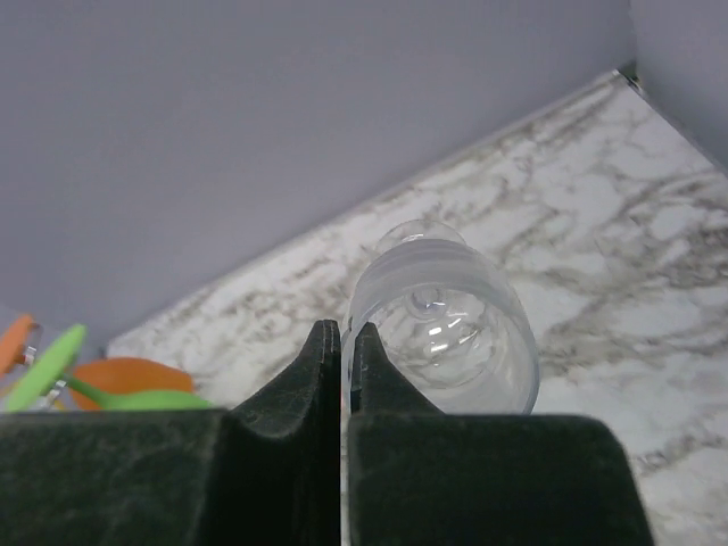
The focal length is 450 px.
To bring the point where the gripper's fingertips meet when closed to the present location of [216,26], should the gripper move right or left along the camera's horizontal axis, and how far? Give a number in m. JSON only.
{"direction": "left", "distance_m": 0.184}

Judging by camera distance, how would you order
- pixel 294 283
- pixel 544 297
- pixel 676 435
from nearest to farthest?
pixel 676 435 < pixel 544 297 < pixel 294 283

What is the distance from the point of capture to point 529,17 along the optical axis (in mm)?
603

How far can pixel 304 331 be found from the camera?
27.52 inches

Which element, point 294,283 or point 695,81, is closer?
point 695,81

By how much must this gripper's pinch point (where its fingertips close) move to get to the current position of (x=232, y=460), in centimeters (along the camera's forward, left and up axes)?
(-11.3, 0.5, 0.4)

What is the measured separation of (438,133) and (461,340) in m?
0.593

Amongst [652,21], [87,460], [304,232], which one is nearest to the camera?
[87,460]

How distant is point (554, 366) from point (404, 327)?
1.159 feet

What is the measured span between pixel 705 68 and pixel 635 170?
12.9cm

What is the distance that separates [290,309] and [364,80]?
1.227ft

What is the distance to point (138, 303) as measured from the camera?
926 mm

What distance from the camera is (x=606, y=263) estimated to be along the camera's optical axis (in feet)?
1.680

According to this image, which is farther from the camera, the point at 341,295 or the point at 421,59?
the point at 341,295

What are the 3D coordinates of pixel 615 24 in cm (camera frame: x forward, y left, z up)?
(62.6, -35.3, 35.8)

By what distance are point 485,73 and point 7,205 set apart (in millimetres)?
773

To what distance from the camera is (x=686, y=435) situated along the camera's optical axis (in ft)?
1.275

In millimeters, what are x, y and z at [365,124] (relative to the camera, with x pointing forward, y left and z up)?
(688, 3, 234)

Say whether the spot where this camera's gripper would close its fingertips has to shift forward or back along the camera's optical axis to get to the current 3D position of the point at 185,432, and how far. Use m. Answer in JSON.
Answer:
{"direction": "back", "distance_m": 0.116}

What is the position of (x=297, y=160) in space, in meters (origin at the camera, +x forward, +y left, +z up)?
(0.721, 0.113, 0.187)

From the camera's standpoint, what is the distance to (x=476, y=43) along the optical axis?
61.9 centimetres

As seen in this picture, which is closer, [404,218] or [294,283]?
[404,218]

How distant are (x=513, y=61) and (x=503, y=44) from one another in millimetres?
33

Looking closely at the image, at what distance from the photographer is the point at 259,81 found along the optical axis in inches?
24.21

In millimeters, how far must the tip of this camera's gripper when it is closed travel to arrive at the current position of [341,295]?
554

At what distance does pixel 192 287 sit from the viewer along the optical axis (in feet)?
2.997

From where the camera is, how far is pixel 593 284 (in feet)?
1.663
